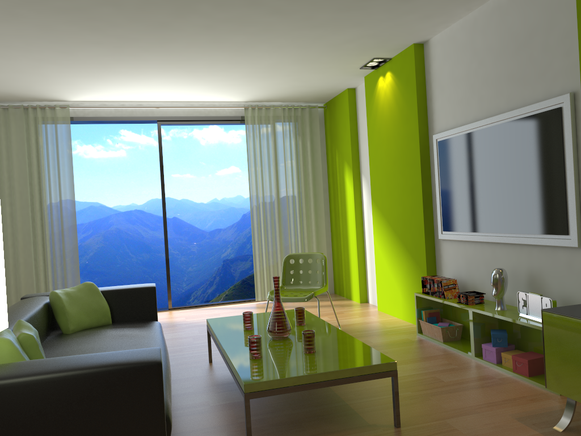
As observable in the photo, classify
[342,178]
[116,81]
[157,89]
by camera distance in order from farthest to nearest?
[342,178], [157,89], [116,81]

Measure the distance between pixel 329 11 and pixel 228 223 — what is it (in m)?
9.32

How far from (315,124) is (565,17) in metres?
3.99

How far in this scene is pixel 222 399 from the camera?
3174 millimetres

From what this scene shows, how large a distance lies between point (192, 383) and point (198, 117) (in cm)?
392

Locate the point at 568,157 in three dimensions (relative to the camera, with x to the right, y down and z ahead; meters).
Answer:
(1.70, -0.37, 3.07)

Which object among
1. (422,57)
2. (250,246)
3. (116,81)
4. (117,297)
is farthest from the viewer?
(250,246)

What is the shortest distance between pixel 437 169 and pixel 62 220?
4300 mm

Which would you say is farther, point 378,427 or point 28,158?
point 28,158

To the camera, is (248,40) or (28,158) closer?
(248,40)

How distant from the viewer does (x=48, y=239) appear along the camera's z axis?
594 cm

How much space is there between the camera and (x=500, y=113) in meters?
3.68

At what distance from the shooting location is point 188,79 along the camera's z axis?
17.5ft

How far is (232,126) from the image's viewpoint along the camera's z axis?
41.8ft

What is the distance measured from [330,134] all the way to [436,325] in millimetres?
3338

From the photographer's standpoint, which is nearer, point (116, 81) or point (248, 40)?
point (248, 40)

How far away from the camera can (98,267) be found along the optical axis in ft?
38.9

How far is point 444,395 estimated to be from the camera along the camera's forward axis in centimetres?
303

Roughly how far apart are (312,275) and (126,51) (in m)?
2.63

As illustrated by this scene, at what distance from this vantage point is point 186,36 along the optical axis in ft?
13.4

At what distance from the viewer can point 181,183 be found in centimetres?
1255

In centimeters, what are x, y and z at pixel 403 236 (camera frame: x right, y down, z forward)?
(112, 18, 500)

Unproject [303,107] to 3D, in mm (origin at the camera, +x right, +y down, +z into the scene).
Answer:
(180, -1486, 6778)
